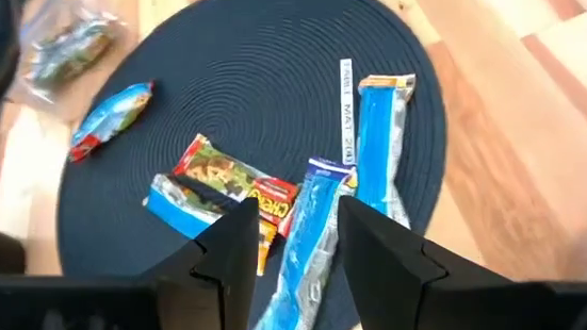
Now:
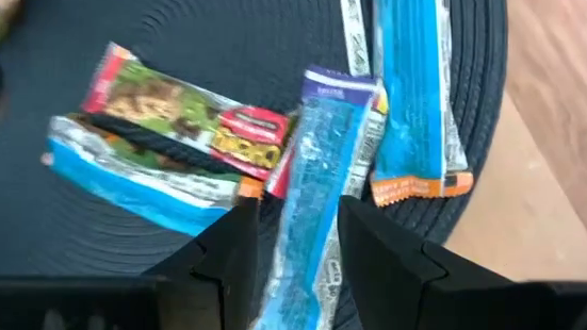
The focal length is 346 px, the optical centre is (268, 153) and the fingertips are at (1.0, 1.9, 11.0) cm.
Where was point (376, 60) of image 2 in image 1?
[356, 154]
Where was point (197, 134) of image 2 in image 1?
[239, 192]
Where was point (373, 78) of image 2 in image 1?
[350, 165]
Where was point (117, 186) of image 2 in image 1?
[184, 220]
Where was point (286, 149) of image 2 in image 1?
[292, 206]
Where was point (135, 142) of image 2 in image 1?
[201, 194]
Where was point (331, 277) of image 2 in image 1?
[312, 295]
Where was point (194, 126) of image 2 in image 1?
[238, 186]
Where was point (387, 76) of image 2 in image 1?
[359, 165]
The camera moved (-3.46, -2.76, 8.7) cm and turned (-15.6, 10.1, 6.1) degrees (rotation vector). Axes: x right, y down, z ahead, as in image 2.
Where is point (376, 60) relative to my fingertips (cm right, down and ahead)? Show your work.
In image 1: (356, 154)
Lens distortion: small
Corrected for the turn = (356, 154) rotated by (15.6, -10.1, -6.1) degrees = (290, 52)
Disparity in x = 290 - 376 = -86 px
Pixels from centre = 290 - 268 = 22 px
Depth = (focal length * move right - pixels from centre * move ahead) / disparity = (346 * (-3.46) - 22 * 8.7) / (-86) = (-1197.16 - 191.4) / (-86) = -1388.56 / (-86) = 16.1 cm
Right of the camera = (x - centre x) * depth / focal length = (376 - 268) * 16.1 / 346 = 5.0 cm
Down from the camera = (y - centre y) * depth / focal length = (60 - 153) * 16.1 / 346 = -4.3 cm
From the fingertips = (right, down, depth) - fingertips = (5.0, -4.3, 16.1) - (1.0, 1.9, 11.0) = (4.0, -6.2, 5.1) cm
Between the fingers? no
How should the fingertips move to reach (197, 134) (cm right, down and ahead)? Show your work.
In image 1: (239, 192)
Lens distortion: small
Corrected for the turn = (239, 192) rotated by (15.6, -10.1, -6.1) degrees = (175, 103)
Disparity in y = 103 - 134 = -31 px
Pixels from centre = 103 - 153 = -50 px
Depth = (focal length * move down - pixels from centre * move ahead) / disparity = (346 * (-2.76) - (-50) * 8.7) / (-31) = (-954.96 - (-435)) / (-31) = -519.96 / (-31) = 16.8 cm
Right of the camera = (x - centre x) * depth / focal length = (197 - 268) * 16.8 / 346 = -3.4 cm
Down from the camera = (y - centre y) * depth / focal length = (134 - 153) * 16.8 / 346 = -0.9 cm
From the fingertips = (right, down, depth) - fingertips = (-3.4, -0.9, 16.8) - (1.0, 1.9, 11.0) = (-4.4, -2.8, 5.8) cm
Between the fingers? no
